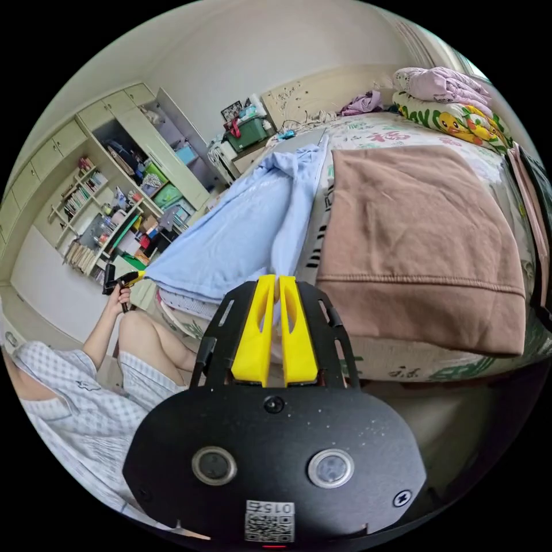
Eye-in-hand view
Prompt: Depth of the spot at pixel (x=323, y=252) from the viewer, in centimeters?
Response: About 29.2cm.

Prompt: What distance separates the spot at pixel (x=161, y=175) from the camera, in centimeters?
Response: I'd estimate 259.8cm.

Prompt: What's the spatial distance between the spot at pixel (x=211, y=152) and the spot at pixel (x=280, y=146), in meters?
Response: roughly 1.872m

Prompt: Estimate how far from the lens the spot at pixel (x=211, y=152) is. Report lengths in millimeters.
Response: The depth is 2521mm.

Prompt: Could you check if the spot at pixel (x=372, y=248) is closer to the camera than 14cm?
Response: no

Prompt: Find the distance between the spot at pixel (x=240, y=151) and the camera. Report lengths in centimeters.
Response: It's 269.5cm away.

